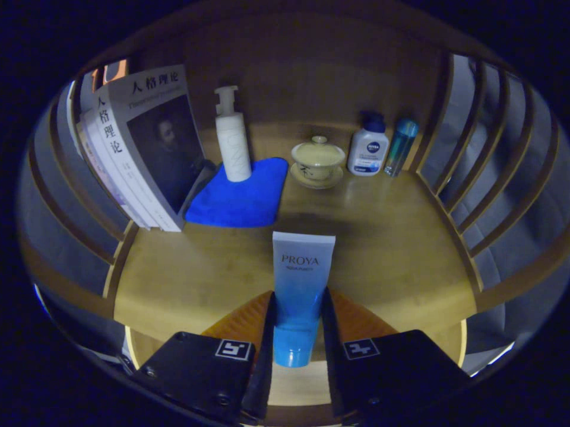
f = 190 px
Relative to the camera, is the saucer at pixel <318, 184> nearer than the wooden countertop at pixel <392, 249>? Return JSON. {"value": false}
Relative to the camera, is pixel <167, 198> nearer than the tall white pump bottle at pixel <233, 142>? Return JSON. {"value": true}
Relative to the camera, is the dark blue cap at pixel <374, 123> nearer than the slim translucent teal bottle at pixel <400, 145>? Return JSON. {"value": true}
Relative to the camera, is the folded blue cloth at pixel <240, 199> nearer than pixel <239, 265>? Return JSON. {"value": false}
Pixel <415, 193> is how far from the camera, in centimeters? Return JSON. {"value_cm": 28.3}
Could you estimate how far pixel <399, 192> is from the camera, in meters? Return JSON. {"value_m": 0.286}
